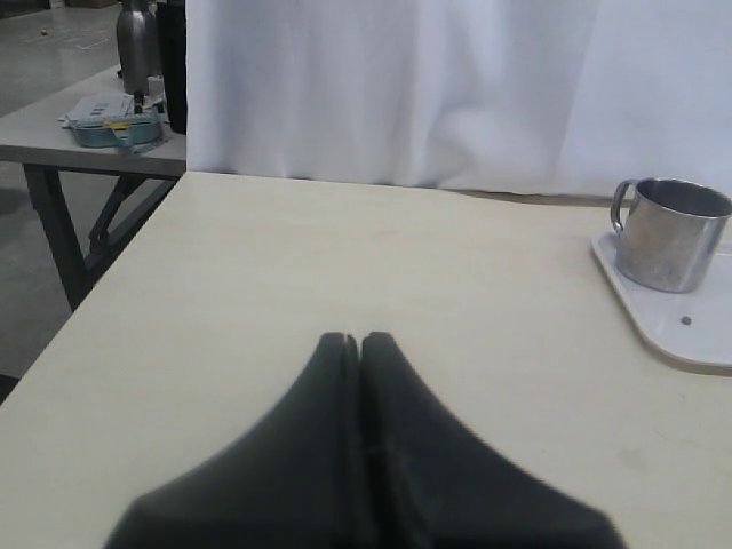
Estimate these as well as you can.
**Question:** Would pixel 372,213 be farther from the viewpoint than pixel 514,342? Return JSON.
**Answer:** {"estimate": true}

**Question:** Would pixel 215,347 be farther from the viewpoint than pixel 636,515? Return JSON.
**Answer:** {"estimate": true}

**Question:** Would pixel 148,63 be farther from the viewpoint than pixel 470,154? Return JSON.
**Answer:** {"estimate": true}

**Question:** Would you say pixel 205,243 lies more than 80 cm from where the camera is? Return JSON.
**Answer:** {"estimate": false}

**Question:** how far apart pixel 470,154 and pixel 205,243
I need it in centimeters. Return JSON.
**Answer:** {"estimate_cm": 32.2}

